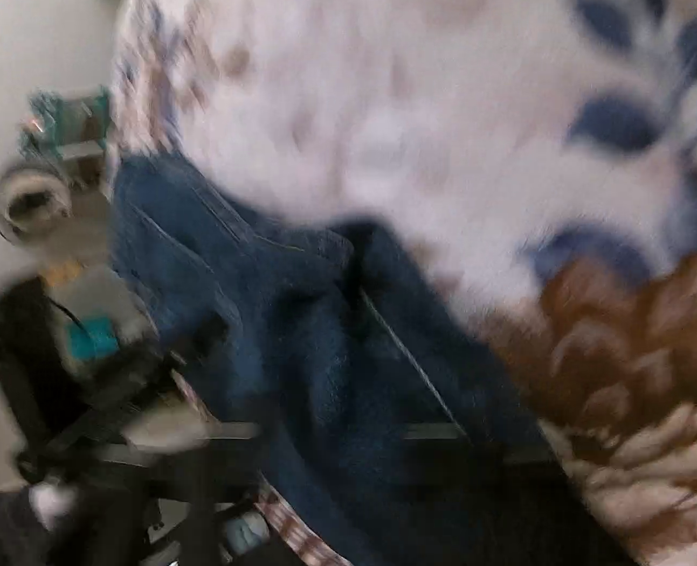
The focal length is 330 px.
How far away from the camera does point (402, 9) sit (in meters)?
0.091

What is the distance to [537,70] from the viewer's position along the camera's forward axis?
2.79 inches

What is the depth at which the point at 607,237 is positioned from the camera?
7.2 cm

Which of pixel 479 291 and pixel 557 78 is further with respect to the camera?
pixel 479 291

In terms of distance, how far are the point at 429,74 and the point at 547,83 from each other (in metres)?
0.042

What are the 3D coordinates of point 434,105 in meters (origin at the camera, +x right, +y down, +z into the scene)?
(0.030, -0.060, 0.099)

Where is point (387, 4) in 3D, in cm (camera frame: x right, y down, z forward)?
(1.8, -10.7, 9.3)

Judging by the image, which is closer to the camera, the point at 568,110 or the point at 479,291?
the point at 568,110

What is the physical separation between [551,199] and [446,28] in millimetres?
66

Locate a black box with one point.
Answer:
[23,347]

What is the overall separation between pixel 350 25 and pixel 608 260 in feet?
0.423

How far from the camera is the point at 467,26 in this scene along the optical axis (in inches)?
3.11

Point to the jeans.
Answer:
(320, 347)

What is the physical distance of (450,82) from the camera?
0.092m

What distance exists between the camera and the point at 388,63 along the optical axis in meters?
0.104

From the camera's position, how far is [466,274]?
0.360 ft

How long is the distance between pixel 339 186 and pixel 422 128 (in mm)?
48

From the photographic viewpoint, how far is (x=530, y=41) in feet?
0.223
